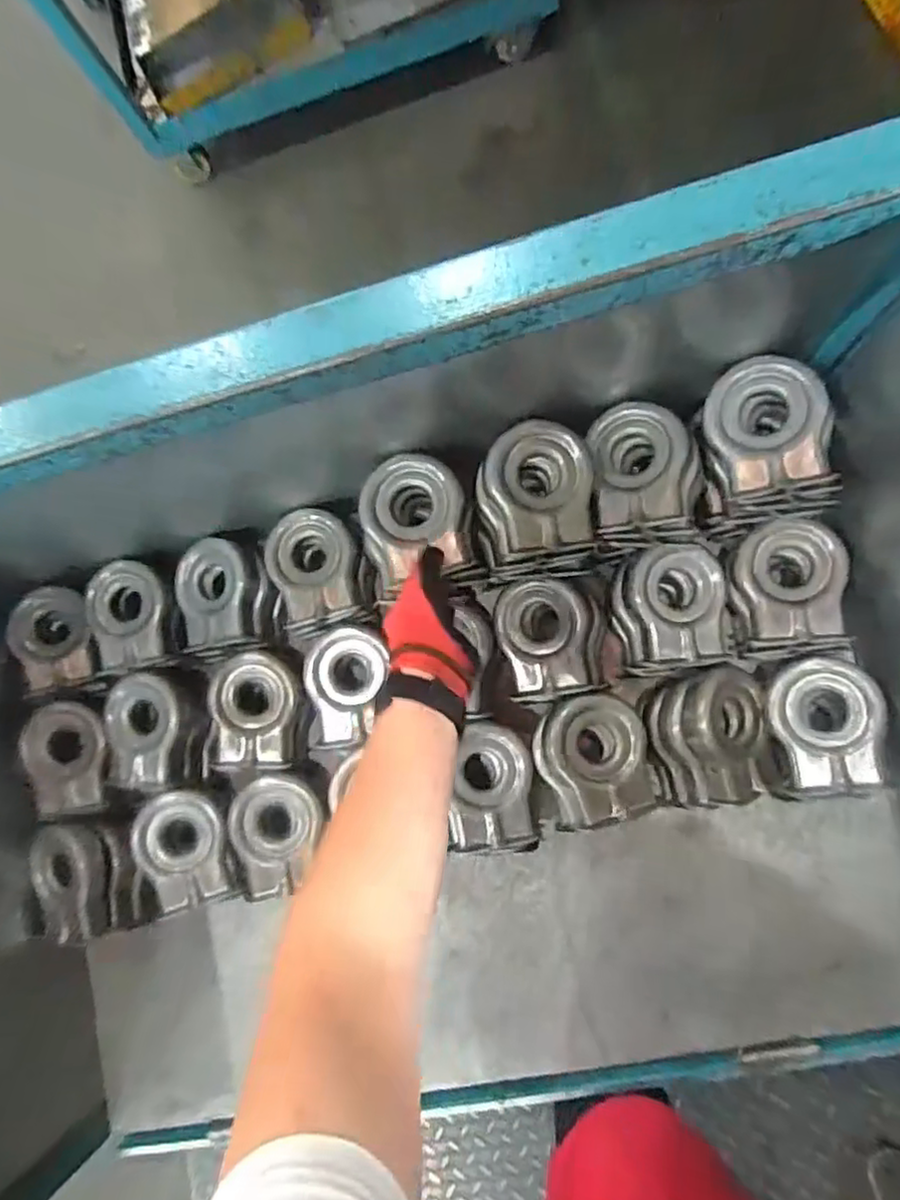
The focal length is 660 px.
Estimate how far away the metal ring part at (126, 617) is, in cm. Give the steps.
Edges: (125, 559), (125, 673)
Physical size ≈ 12.9 cm
Size in the image = 673 - 559 = 114 px
Depth = focal length × physical size / size in the image = 660 × 12.9 / 114 = 74.7 cm
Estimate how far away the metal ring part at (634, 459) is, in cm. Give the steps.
Edges: (640, 401), (640, 528)
Physical size ≈ 11.9 cm
Size in the image = 528 - 401 = 127 px
Depth = focal length × physical size / size in the image = 660 × 11.9 / 127 = 61.8 cm
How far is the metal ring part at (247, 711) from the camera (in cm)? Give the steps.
Edges: (254, 651), (254, 768)
Physical size ≈ 12.5 cm
Size in the image = 768 - 651 = 117 px
Depth = focal length × physical size / size in the image = 660 × 12.5 / 117 = 70.5 cm
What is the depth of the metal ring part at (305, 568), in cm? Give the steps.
Edges: (310, 507), (310, 627)
Physical size ≈ 13.0 cm
Size in the image = 627 - 507 = 120 px
Depth = focal length × physical size / size in the image = 660 × 13.0 / 120 = 71.5 cm
